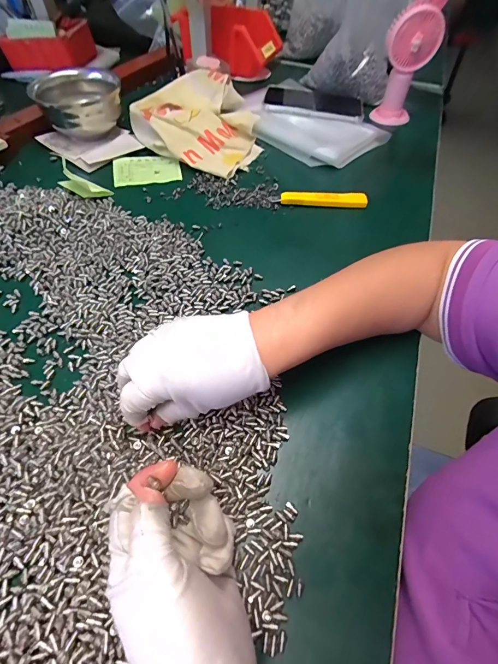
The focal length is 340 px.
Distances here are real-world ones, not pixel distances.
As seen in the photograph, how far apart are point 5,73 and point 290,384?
2.664 feet

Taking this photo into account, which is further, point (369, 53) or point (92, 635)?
point (369, 53)

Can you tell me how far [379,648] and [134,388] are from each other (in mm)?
228

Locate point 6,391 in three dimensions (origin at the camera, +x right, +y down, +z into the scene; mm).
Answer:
(-213, 52, 300)

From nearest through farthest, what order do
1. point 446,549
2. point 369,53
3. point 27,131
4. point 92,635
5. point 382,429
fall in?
point 92,635 < point 446,549 < point 382,429 < point 27,131 < point 369,53

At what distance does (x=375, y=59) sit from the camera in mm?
614

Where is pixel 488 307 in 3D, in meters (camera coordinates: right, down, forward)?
(0.180, -0.019, 0.257)

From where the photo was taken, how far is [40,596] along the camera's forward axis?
0.222 metres

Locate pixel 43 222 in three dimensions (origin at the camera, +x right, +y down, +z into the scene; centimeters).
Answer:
(-24.5, -13.1, 40.9)

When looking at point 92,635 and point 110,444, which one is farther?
point 110,444

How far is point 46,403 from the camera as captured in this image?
0.299 m

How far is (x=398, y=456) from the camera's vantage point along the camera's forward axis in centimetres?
27.9

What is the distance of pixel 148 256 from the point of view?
1.307 feet

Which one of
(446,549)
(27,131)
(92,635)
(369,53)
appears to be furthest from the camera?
(369,53)

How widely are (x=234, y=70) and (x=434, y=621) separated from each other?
868 mm

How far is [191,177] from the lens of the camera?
1.639 feet

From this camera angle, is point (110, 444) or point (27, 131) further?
point (27, 131)

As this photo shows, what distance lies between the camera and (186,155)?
0.501 m

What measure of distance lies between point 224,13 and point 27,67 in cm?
38.8

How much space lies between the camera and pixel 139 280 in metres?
0.379

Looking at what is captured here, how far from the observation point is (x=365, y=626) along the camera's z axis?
0.219 m

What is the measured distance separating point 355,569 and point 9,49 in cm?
96.2

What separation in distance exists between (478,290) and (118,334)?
1.041 ft
